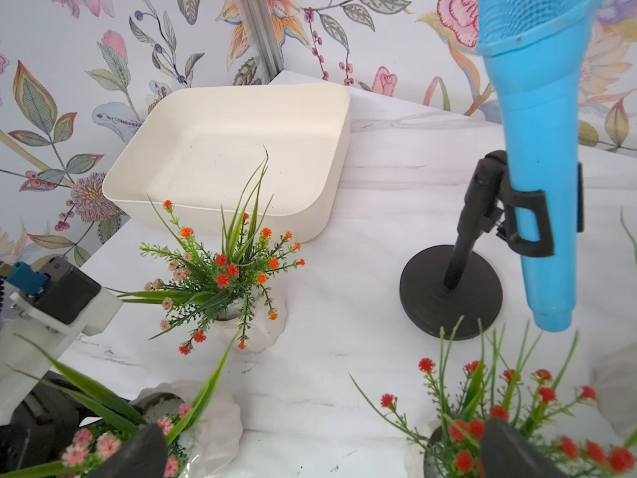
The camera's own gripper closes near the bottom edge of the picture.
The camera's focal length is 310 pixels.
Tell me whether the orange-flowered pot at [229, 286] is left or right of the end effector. Left
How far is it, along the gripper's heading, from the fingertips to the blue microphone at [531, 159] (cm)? 12.4cm
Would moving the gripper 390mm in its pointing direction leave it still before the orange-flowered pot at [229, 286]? Nope
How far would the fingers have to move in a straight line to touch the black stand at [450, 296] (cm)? 30.4cm
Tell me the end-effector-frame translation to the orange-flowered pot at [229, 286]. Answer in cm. 7.7cm left, then 4.3cm down, then 16.7cm forward
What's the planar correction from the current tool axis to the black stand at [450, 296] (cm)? 14.8cm right, then 9.8cm down
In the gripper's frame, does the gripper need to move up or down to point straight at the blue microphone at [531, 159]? Up
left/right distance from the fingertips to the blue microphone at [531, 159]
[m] 0.120m right
